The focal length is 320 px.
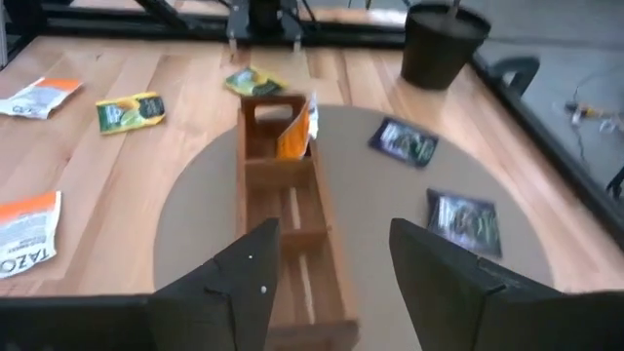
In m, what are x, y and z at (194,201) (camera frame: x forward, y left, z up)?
(0.315, 0.115, -0.024)

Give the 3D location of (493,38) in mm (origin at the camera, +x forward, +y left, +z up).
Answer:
(2738, -1613, 1213)

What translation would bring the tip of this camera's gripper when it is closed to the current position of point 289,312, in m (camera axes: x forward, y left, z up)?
(0.134, 0.026, -0.086)

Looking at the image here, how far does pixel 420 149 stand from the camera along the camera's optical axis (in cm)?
39.1

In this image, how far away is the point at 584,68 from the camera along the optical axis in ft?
8.201

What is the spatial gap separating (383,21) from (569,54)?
2.995m

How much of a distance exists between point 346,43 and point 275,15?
13.2 centimetres

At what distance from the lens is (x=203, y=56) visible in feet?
1.645

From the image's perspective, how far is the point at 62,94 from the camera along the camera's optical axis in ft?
1.299

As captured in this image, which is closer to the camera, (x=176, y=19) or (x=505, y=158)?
(x=505, y=158)

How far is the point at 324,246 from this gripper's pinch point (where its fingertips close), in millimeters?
146

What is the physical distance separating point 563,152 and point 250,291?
471 millimetres

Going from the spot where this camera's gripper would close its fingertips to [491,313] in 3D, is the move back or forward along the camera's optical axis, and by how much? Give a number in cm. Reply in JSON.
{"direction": "back", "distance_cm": 5.1}

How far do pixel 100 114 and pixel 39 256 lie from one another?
19.2 cm

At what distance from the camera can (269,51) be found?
20.86 inches

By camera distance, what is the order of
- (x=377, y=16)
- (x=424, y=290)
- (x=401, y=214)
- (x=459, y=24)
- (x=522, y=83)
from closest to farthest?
(x=424, y=290), (x=401, y=214), (x=459, y=24), (x=522, y=83), (x=377, y=16)

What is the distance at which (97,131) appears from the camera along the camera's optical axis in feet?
1.208

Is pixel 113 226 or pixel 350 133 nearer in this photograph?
pixel 113 226

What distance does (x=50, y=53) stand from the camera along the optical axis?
1.533ft

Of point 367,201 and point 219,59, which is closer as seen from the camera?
point 367,201

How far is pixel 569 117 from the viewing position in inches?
79.73

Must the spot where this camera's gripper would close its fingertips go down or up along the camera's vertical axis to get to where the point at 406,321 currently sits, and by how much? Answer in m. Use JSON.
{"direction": "down", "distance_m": 0.099}

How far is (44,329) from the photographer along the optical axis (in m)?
0.035

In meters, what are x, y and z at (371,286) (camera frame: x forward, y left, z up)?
(0.273, -0.054, -0.094)

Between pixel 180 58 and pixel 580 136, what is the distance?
7.650 ft

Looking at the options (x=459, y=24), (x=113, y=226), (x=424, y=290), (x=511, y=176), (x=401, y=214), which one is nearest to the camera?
(x=424, y=290)

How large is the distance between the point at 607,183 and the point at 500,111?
5.692 ft
